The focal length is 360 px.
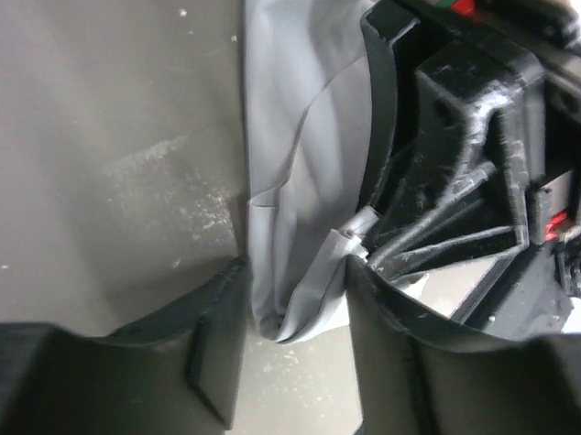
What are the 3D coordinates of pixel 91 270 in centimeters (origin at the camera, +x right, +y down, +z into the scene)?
(-6.6, 1.8, 11.9)

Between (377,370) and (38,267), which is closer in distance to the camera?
(377,370)

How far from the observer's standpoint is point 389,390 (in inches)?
3.07

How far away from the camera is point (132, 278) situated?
0.127m

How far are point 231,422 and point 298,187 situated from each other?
0.098m

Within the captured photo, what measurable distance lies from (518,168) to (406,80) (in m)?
0.041

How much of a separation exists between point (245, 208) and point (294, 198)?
26 millimetres

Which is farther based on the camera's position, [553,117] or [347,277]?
[347,277]

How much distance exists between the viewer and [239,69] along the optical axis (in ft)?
0.479

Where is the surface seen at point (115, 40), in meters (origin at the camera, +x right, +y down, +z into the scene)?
(-0.058, -0.059, 0.119)

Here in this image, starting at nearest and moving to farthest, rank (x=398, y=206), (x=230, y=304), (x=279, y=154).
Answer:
(x=230, y=304) → (x=398, y=206) → (x=279, y=154)

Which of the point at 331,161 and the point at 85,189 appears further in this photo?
the point at 331,161

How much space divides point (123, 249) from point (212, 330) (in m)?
0.056

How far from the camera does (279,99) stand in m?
0.159

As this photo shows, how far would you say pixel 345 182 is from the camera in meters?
0.183

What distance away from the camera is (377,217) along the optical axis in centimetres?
14.5

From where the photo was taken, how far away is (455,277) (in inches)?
10.22

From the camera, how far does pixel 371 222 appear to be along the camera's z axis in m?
0.145

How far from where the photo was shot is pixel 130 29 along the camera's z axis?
0.121 meters

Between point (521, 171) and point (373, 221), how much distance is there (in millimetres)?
56

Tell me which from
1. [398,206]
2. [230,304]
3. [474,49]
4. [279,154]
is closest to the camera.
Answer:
[474,49]

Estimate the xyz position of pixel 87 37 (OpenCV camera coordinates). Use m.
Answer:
(-0.065, -0.058, 0.114)
